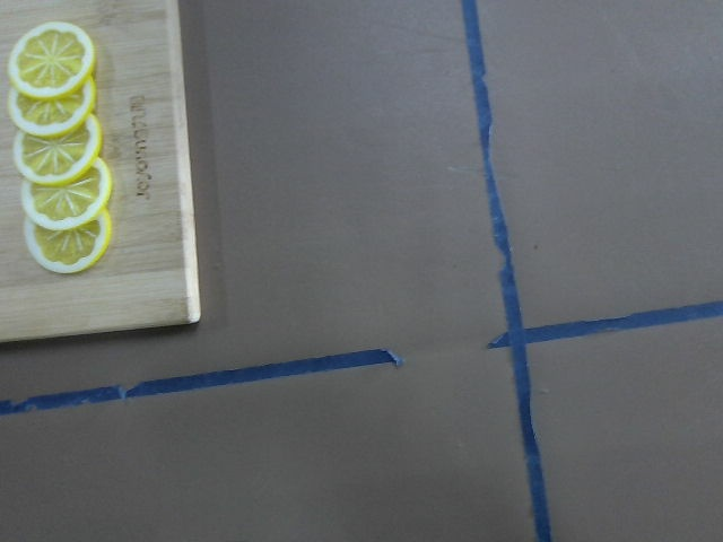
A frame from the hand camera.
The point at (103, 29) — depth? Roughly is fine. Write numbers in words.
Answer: Three hundred fifty-eight millimetres.
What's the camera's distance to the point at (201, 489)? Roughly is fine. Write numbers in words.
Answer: Three hundred fifty-four millimetres.
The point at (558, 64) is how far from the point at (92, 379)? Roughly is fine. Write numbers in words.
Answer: Three hundred eighty-seven millimetres.
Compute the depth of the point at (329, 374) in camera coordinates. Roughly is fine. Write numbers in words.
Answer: Three hundred fifty-four millimetres.
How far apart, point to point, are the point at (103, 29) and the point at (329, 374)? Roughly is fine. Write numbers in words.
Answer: Two hundred eighty-three millimetres.
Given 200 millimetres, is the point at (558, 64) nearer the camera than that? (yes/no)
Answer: No.
